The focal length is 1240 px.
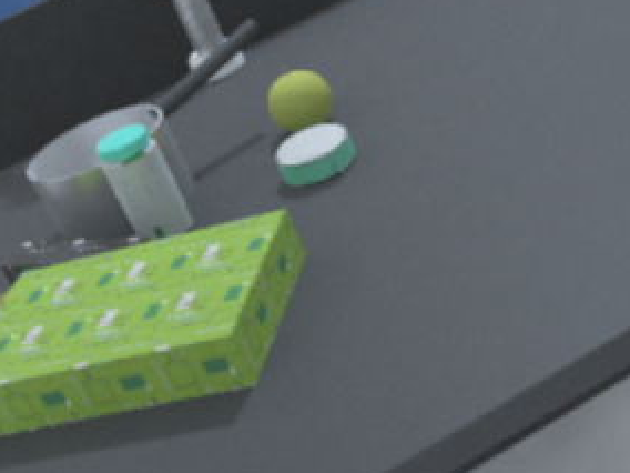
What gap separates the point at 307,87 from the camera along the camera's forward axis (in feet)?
4.831

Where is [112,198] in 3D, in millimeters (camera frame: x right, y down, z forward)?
(-226, -41, 1410)

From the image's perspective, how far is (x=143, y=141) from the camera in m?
1.335

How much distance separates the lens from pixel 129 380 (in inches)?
42.81

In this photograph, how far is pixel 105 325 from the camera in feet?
3.746

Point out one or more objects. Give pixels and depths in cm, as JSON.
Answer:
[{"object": "box", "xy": [127, 329], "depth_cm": 111.7}, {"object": "pot", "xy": [94, 192], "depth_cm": 140.4}, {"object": "jar", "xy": [145, 183], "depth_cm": 134.1}, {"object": "can", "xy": [316, 156], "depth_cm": 135.4}]

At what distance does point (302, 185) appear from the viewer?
1373 millimetres

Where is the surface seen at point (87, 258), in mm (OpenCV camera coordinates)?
(-232, 23, 1289)

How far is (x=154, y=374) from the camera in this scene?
1.078m

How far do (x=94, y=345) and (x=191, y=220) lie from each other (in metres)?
0.304

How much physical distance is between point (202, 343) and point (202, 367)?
0.026 metres

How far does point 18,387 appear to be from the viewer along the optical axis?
3.668ft

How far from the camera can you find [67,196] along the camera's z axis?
141.3 cm
